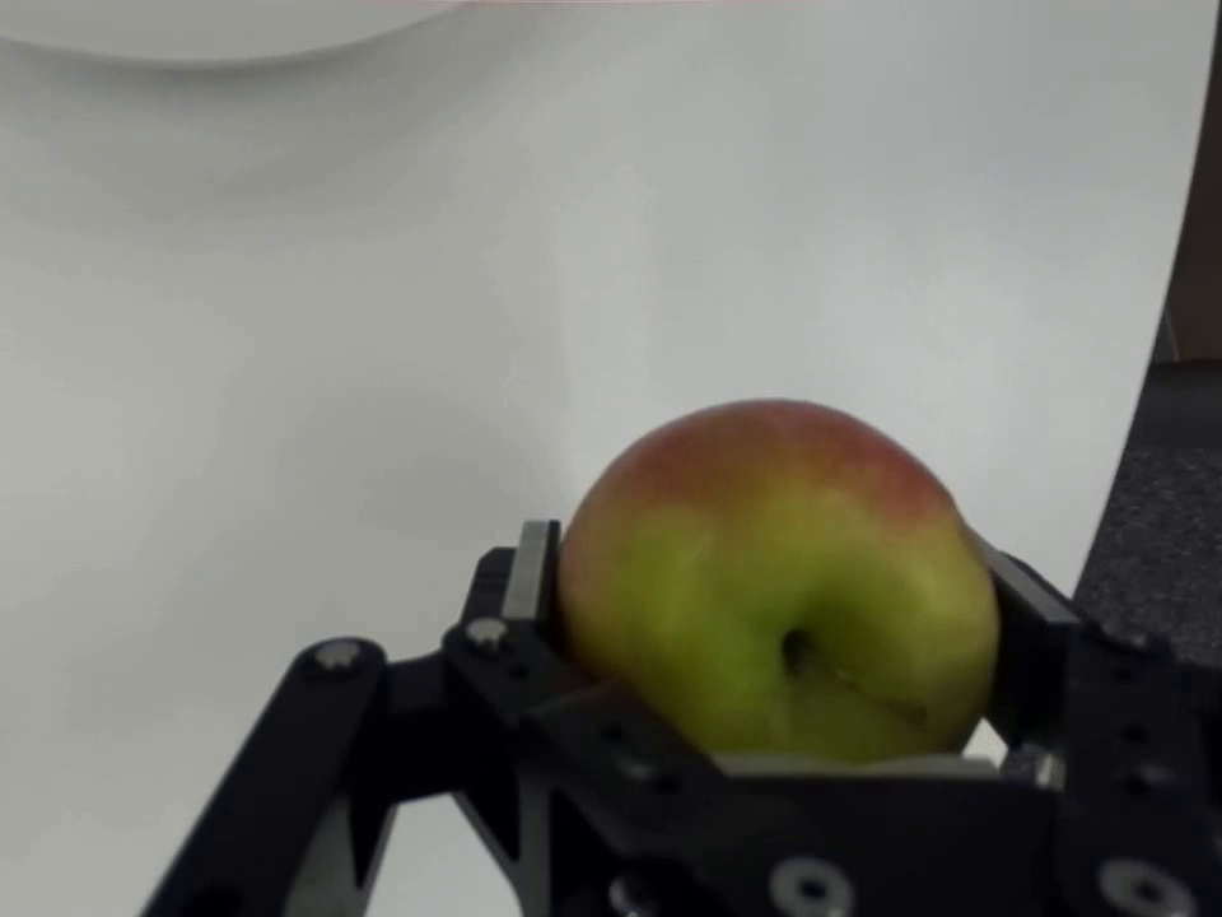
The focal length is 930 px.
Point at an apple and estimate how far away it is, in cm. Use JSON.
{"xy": [772, 575], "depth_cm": 12.6}
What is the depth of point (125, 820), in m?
0.214
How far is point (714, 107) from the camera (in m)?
0.228
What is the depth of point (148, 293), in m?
0.205
